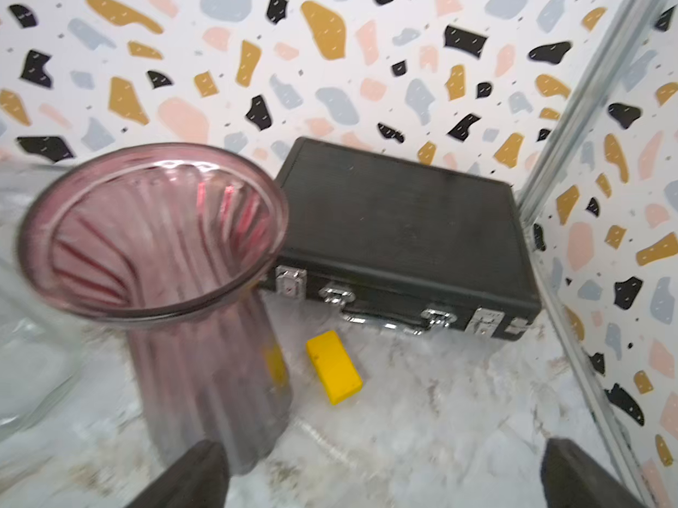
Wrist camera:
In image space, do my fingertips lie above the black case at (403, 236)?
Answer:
No.
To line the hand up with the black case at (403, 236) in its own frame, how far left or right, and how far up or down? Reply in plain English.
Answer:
Move the gripper 1.4 cm to the right and 7.1 cm down.
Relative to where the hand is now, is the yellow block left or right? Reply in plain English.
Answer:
From what I can see, left.
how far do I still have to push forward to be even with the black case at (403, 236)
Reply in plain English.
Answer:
28.5 cm ahead.
